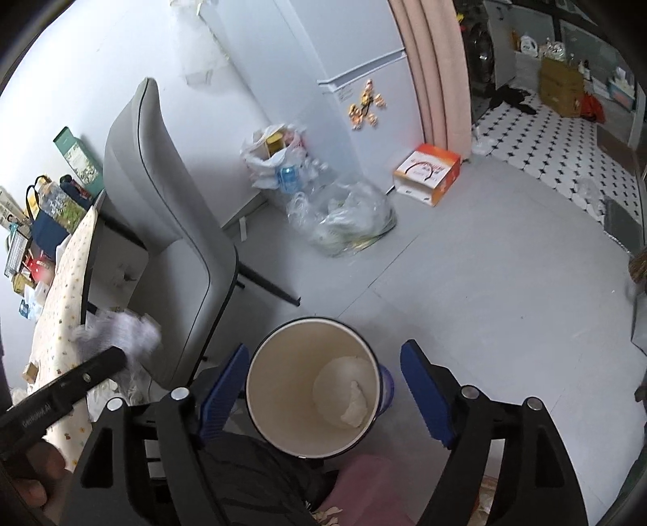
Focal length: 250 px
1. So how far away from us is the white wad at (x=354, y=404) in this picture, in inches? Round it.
It's 21 inches away.
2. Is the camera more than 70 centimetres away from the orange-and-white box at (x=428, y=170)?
yes
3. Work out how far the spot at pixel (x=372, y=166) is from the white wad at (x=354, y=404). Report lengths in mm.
Roughly 816 millimetres.
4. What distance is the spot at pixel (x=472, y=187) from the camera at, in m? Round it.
Close to 0.91 metres.
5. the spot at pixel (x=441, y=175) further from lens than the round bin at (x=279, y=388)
yes
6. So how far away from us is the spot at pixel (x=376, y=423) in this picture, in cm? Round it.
64 centimetres.
